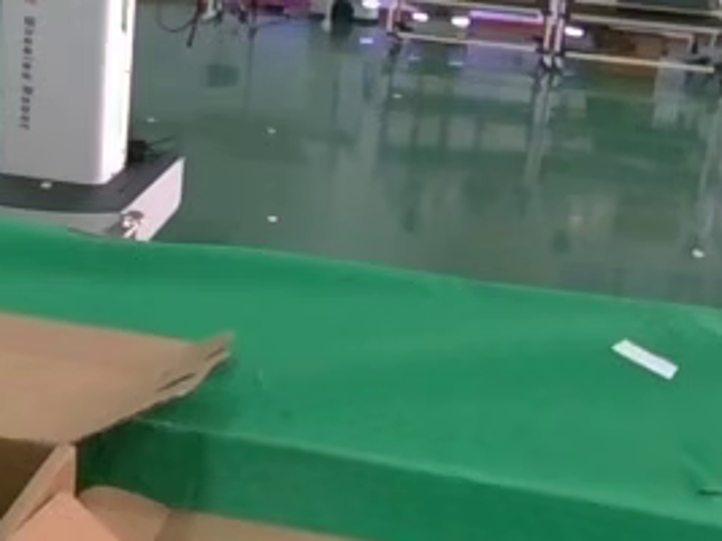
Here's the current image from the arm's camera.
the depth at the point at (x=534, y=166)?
From where the picture was taken, the point at (x=534, y=166) is about 420 centimeters away.
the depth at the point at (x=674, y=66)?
From where the picture was taken, the point at (x=674, y=66) is about 603 centimeters away.
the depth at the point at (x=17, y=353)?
From where the picture was taken, the point at (x=17, y=353) is about 61 centimeters away.
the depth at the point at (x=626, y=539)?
From where the picture was taken, the point at (x=626, y=539) is about 50 centimeters away.
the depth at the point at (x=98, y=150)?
From where the picture was taken, the point at (x=98, y=150) is about 257 centimeters away.
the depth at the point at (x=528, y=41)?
From where the picture was taken, the point at (x=528, y=41) is about 617 centimeters away.
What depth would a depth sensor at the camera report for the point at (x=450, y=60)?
Seen from the camera, the point at (x=450, y=60) lies at a depth of 583 centimeters.
